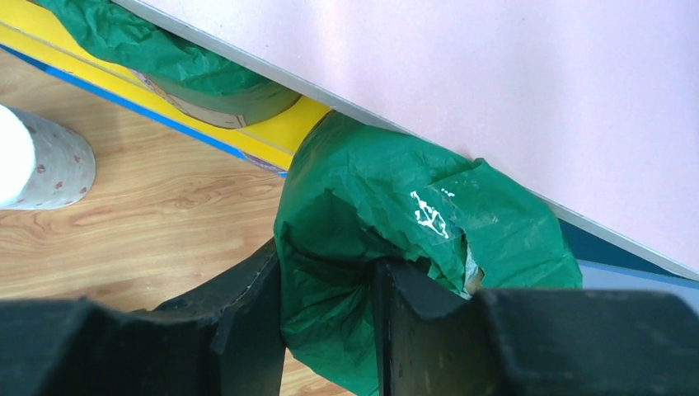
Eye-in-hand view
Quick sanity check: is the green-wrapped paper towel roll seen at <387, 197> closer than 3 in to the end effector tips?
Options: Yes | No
Yes
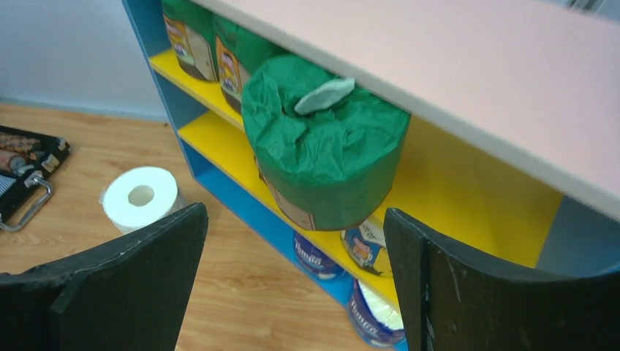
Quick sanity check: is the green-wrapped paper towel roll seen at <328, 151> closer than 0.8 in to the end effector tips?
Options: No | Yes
No
